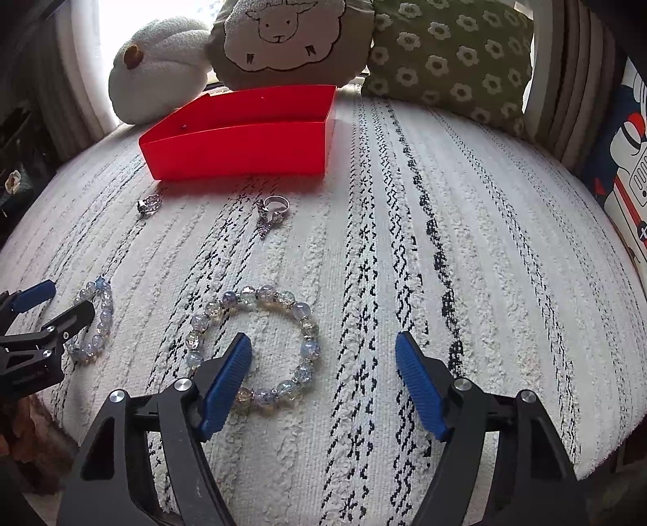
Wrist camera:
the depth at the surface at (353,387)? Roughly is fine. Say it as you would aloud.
Four inches.
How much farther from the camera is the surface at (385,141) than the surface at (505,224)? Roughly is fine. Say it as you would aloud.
Four inches.
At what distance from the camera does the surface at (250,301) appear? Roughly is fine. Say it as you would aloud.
Five inches.
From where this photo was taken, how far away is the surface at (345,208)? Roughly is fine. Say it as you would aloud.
Eight inches.
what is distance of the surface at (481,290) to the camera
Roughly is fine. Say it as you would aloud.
Six inches.
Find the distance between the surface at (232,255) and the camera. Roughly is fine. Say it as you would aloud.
Six inches.
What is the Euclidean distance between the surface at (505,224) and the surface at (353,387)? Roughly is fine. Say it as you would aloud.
Eight inches.
